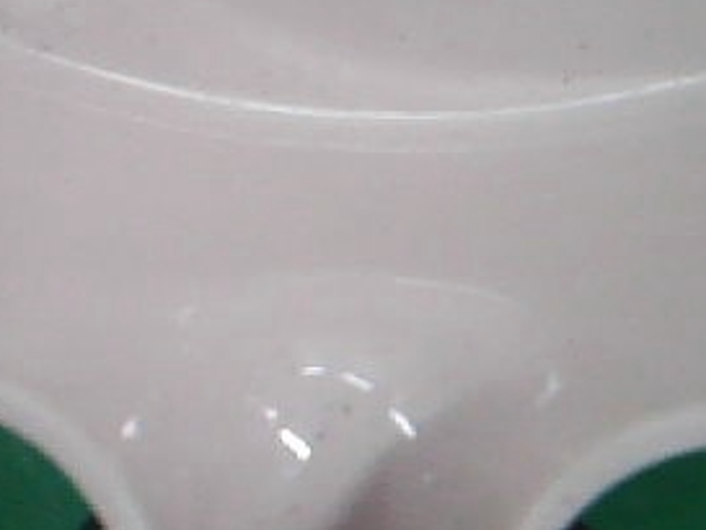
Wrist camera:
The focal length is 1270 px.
Operator: does pixel (109, 99) sit closer to the lens than pixel (78, 451) does
True or false?
Robot: false
Operator: does pixel (394, 244) sit closer to the lens than pixel (363, 495) does
True or false?
Robot: false
Operator: does pixel (435, 389) sit closer to the lens than pixel (451, 148) does
True or false?
Robot: true
Operator: Can you tell how far pixel (665, 58) is from the camera?
Robot: 5.8 inches or so.
Operator: Please estimate how far pixel (109, 99) lies from pixel (363, 495).
Robot: Looks like 2.6 inches.
